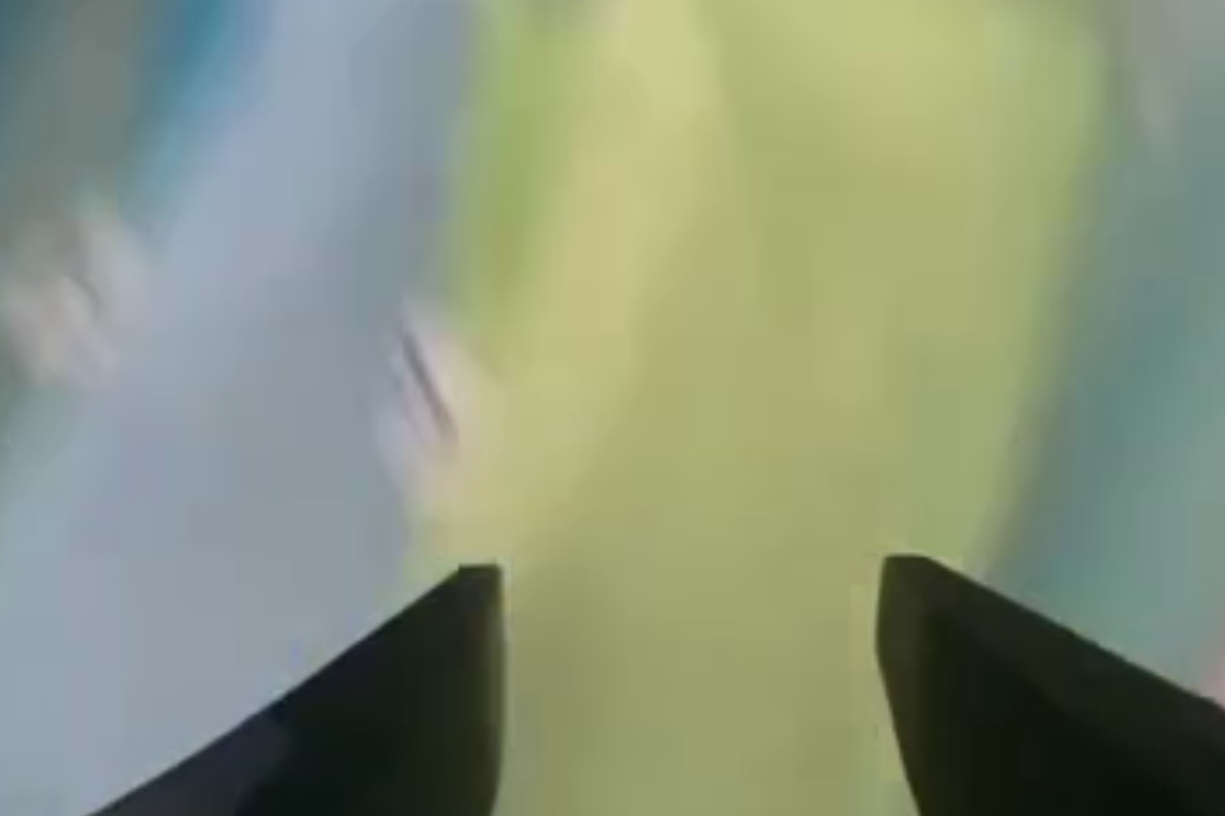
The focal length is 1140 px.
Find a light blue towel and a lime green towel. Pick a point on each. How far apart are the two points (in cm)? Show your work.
Light blue towel: pixel (239, 506), depth ~ 18.9 cm
Lime green towel: pixel (799, 264), depth ~ 17.7 cm
Difference across the image ~ 9.9 cm
Depth difference = 18.9 - 17.7 = 1.2 cm
Distance = sqrt(difference across the image**2 + depth difference**2) = sqrt(9.9**2 + 1.2**2) = 10.0 cm
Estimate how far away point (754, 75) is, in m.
0.180
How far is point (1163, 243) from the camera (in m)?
0.173
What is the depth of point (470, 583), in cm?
9.9
